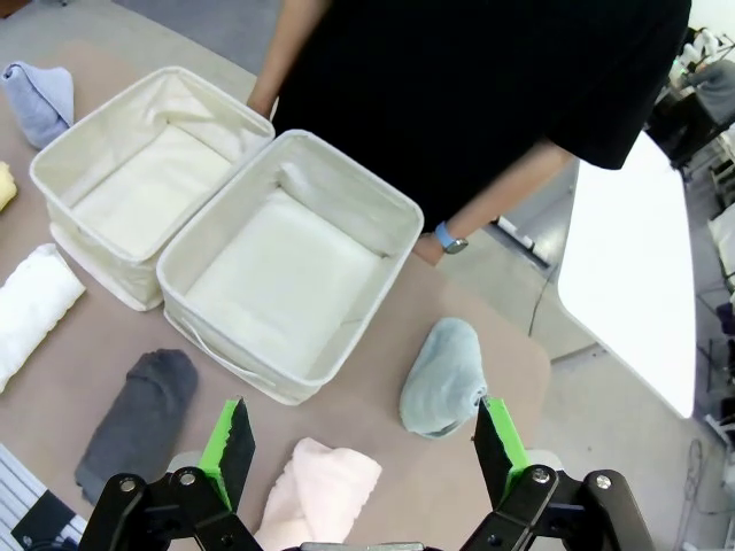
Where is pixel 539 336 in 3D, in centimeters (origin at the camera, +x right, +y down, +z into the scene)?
(84.8, 25.6, 193.8)

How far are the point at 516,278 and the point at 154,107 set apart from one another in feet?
6.112

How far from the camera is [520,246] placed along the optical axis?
6.764ft

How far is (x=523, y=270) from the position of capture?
2.069m

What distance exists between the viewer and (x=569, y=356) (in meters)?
1.060

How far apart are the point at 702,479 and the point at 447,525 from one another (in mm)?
3080

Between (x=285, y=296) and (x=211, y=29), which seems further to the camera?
(x=211, y=29)

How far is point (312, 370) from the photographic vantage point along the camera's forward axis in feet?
1.714

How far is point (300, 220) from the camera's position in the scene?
618 millimetres

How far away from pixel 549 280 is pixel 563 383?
564 millimetres

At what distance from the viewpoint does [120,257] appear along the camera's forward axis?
0.385m

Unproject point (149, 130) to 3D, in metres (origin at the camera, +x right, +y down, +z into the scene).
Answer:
(-0.337, -0.240, 0.553)

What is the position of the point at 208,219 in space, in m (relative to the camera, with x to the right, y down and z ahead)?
(-0.184, -0.075, 0.454)

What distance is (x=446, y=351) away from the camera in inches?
20.76

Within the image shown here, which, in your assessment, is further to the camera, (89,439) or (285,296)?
(285,296)

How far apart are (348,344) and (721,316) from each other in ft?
12.275

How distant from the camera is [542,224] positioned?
213.5 centimetres

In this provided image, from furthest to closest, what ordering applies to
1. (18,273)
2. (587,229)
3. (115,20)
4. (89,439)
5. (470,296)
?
(115,20)
(587,229)
(470,296)
(89,439)
(18,273)

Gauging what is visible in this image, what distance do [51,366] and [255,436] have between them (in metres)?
0.286

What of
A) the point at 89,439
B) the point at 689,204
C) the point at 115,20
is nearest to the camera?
the point at 89,439

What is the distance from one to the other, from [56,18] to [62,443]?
2.611 m

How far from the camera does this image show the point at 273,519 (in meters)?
0.416
